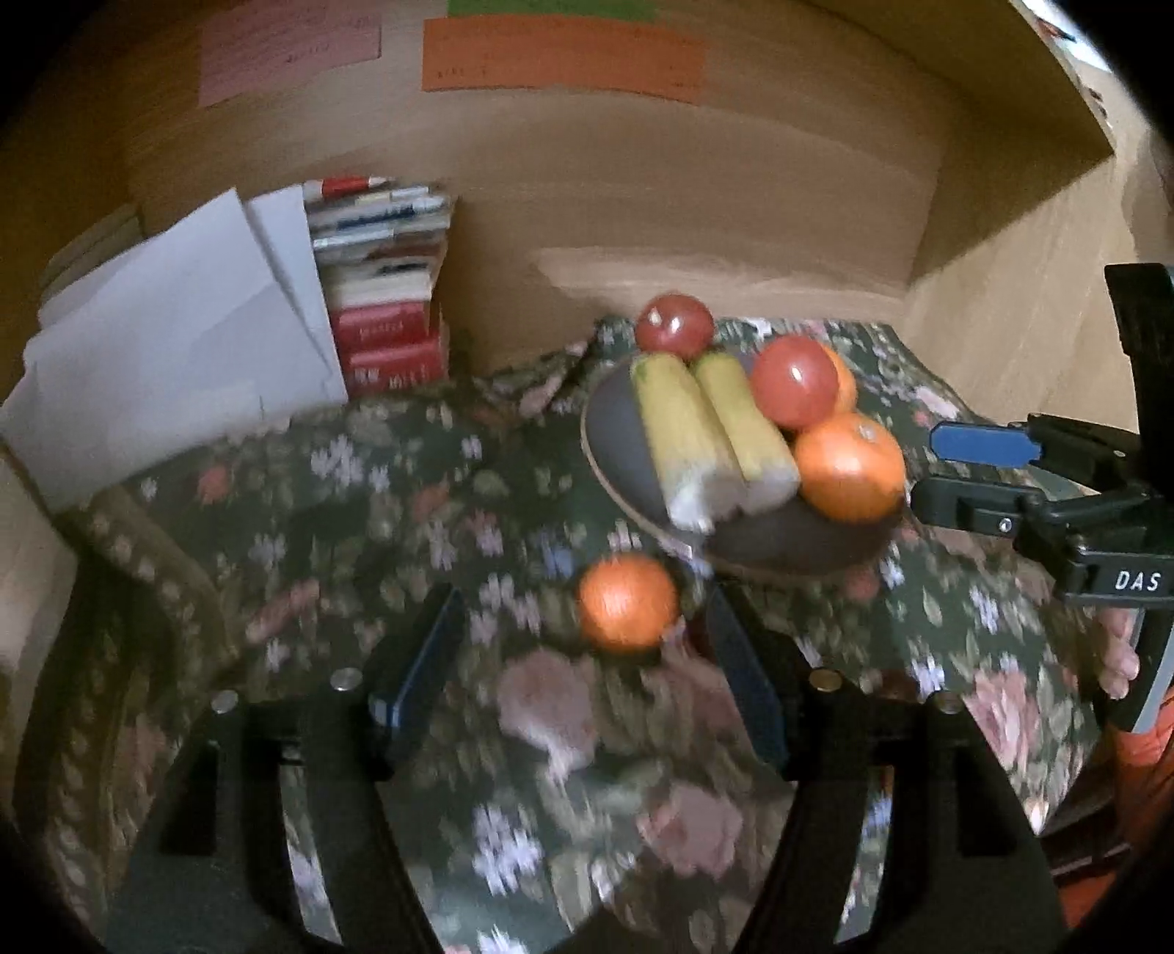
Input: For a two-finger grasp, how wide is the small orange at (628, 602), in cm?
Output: 3.7cm.
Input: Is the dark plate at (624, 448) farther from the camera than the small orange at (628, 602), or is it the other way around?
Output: The dark plate.
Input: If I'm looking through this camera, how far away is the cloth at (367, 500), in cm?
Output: 20.6cm.
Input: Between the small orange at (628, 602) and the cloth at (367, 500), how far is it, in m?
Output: 0.139m.
